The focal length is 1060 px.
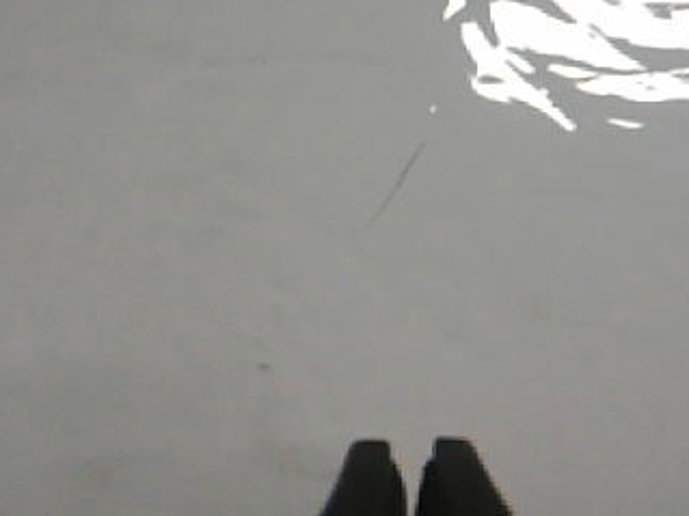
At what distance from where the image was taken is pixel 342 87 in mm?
190

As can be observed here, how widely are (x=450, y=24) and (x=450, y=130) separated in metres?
0.02

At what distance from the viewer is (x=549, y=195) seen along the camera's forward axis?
0.597 ft

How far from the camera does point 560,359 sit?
0.572 feet

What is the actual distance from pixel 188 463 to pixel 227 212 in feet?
0.14

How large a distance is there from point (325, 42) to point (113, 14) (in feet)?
0.13

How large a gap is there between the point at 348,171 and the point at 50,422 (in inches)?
2.51

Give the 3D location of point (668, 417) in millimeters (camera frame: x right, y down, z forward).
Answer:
(52, 26, 171)

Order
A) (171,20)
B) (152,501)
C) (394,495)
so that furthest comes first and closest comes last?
(171,20), (152,501), (394,495)

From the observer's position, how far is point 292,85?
19.0cm

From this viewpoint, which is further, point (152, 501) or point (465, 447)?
point (152, 501)

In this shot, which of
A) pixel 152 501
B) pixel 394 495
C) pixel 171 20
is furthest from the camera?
pixel 171 20

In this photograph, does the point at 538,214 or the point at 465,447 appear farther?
the point at 538,214

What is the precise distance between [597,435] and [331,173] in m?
0.06

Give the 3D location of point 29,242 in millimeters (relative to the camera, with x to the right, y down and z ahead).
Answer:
(-53, -3, 185)

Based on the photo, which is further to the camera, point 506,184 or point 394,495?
point 506,184

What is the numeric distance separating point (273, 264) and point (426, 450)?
4.0 cm

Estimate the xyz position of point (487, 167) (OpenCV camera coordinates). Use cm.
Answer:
(2.5, -1.6, 18.4)

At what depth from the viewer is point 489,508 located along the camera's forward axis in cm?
9.6

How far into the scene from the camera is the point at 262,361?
0.18 m

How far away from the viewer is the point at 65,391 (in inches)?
7.01

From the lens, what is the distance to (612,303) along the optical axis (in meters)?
0.18

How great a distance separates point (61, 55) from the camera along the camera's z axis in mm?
194
